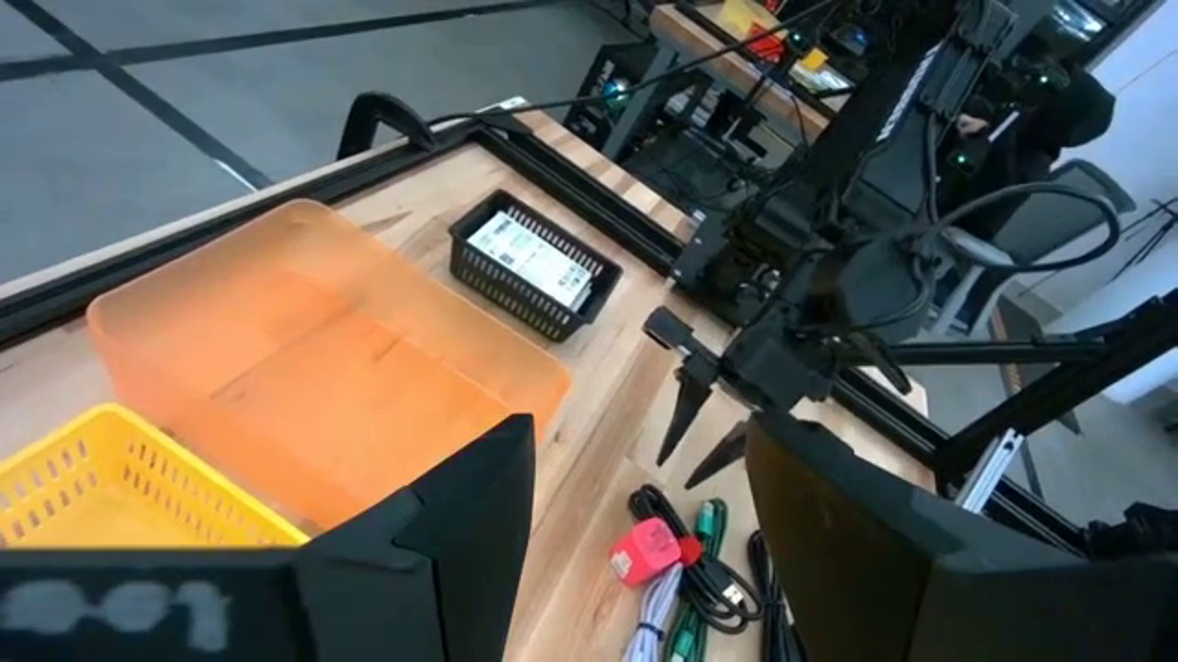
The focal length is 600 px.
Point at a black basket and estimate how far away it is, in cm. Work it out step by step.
Pixel: (475, 269)
Endpoints: (459, 220), (598, 311)
Apparent span = √((598 − 459)² + (311 − 220)²) = 166 px
Physical span ≈ 15.7 cm
Distance from the camera = focal length × physical span / apparent span = 600 × 15.7 / 166 = 56.7 cm
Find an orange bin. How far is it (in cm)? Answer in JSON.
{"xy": [288, 346], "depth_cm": 44.0}
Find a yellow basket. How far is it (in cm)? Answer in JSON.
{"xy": [103, 488], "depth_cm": 31.9}
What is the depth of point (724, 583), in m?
0.442
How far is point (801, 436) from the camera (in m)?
0.094
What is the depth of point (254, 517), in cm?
30.5
